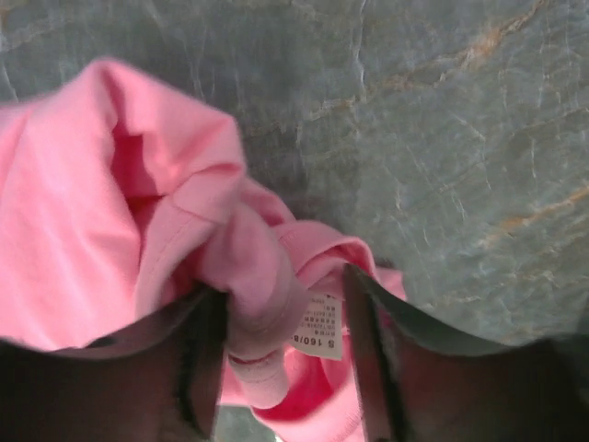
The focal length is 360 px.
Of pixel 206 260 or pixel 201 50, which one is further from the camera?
pixel 201 50

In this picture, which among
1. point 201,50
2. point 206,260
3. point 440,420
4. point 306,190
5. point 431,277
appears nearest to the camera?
point 440,420

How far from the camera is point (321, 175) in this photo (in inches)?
6.69

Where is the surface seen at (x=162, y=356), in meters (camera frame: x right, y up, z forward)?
(-0.026, -0.027, 0.070)

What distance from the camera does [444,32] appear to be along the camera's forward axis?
0.520ft

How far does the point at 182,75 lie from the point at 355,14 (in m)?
0.075

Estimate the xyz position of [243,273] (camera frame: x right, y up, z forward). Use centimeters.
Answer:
(-1.6, -1.6, 11.4)

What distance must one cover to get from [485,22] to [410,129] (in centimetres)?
5.6

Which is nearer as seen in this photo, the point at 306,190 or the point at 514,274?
the point at 306,190

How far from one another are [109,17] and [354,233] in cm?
13.9

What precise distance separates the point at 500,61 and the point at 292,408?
18.6 cm

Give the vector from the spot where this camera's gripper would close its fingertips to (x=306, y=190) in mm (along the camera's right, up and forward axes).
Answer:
(8, 36, 22)

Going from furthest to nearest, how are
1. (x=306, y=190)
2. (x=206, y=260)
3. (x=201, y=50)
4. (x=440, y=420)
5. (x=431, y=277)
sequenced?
(x=431, y=277) → (x=306, y=190) → (x=201, y=50) → (x=206, y=260) → (x=440, y=420)

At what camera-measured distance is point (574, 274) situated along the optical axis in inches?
9.11

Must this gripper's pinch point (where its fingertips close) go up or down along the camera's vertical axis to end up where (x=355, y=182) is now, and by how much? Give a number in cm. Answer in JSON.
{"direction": "up", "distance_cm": 4.0}

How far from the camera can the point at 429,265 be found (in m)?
0.203

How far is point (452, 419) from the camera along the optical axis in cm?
5.8

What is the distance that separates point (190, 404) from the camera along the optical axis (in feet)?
0.286

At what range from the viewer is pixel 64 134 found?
10.7 centimetres

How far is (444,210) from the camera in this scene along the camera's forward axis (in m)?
0.192

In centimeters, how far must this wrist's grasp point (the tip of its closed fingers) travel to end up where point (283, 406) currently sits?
6.1

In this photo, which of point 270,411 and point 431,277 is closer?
point 270,411

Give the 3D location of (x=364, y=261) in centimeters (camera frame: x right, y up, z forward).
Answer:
(3.1, -1.7, 15.5)

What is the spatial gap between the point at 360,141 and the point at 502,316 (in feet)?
0.515

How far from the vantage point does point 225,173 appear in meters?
0.116

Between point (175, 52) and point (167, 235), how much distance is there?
7.7 centimetres

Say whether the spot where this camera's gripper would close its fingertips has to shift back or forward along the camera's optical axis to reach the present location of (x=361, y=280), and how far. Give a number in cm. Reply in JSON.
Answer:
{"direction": "back", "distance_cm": 2.7}
